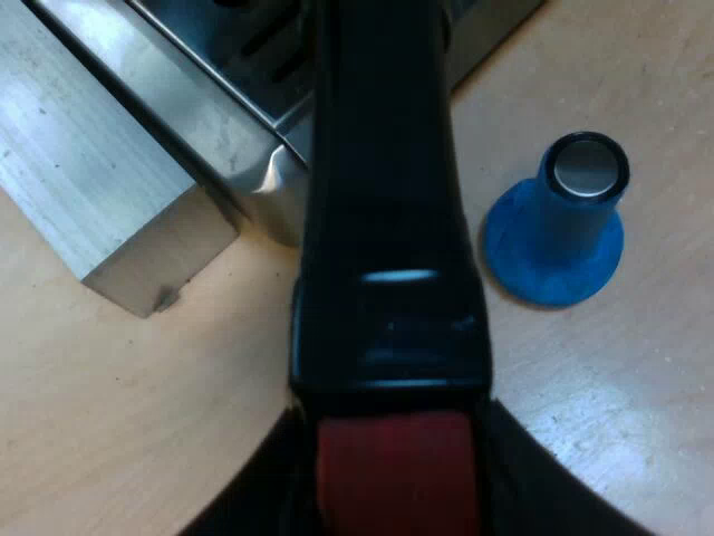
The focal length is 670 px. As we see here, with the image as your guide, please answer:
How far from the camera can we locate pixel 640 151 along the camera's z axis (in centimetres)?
27.1

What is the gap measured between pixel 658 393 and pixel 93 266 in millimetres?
201

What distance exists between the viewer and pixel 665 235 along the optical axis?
10.25 inches

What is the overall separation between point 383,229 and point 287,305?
0.598 ft

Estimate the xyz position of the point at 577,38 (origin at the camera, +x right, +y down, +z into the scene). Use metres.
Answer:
(0.089, -0.104, 0.288)

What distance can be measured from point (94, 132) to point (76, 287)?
72mm

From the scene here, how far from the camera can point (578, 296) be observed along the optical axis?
24.5 cm

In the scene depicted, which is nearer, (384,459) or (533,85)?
(384,459)

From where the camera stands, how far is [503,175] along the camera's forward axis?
275mm

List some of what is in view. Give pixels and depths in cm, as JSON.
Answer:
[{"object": "coffee machine", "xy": [223, 123], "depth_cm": 23.2}, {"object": "counter", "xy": [145, 424], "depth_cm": 26.1}, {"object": "handle", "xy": [386, 222], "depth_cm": 9.1}, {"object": "pale block", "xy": [88, 190], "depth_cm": 23.4}]

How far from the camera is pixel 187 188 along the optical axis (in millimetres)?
231

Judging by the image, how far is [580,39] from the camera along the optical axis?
288 millimetres

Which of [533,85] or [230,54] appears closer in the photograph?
[230,54]

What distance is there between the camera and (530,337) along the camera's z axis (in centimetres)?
25.5

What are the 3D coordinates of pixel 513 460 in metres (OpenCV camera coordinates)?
(0.019, 0.023, 0.087)

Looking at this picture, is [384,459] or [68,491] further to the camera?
[68,491]

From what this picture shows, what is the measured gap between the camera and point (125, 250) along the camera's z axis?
23.1 cm

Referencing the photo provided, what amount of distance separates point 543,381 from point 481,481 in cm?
16.9
